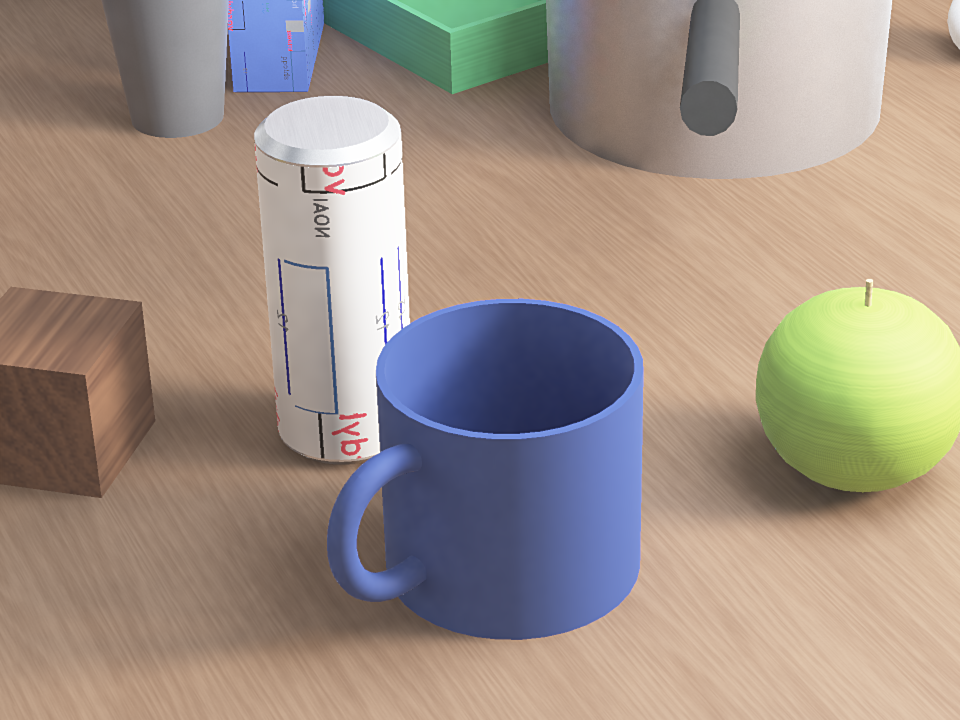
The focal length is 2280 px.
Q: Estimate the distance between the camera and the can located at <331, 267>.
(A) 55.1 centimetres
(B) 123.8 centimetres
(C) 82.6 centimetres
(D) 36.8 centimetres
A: C
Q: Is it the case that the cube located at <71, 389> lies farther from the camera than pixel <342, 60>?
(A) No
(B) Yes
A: A
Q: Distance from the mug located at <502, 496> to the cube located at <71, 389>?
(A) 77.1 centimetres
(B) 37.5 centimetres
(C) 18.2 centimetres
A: C
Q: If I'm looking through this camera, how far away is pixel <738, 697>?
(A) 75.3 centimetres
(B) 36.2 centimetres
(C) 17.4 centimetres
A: A
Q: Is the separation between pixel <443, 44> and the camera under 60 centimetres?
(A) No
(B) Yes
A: A
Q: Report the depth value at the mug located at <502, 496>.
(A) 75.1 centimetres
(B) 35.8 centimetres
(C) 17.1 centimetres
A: A
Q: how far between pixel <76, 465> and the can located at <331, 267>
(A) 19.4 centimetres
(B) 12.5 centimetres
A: B
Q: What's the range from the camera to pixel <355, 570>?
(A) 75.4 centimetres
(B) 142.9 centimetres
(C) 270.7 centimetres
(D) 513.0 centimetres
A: A
